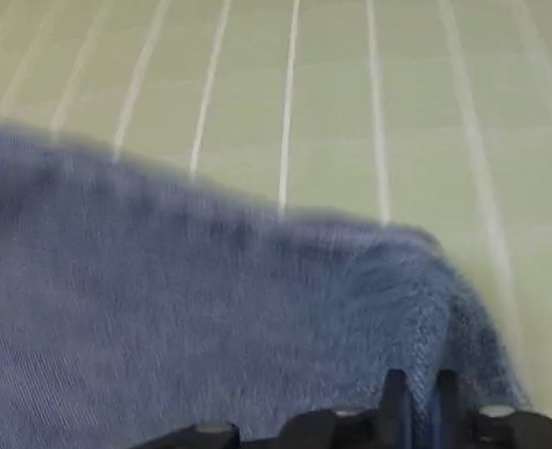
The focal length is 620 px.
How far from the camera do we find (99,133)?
0.28 meters

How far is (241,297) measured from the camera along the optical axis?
0.21 meters

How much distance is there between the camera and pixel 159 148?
26.9 cm

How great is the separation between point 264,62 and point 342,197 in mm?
95

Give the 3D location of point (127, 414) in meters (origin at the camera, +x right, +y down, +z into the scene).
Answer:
(-0.051, 0.061, 0.195)

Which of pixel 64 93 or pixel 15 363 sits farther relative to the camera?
pixel 64 93

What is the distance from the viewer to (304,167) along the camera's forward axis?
247 millimetres

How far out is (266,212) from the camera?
23.1 cm

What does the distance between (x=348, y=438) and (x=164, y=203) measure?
16.3cm

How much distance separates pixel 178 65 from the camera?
0.994ft

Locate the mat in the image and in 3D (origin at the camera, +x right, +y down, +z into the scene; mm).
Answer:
(496, 51), at (103, -84, 274)

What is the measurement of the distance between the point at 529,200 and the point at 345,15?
0.15 metres

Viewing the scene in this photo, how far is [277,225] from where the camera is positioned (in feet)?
0.73

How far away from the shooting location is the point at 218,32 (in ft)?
1.03

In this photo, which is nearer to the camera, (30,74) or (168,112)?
(168,112)

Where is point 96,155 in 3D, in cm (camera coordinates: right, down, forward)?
(-8.0, -3.0, 26.6)

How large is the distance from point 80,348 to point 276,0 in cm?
21.1

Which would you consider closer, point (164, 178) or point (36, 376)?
point (36, 376)
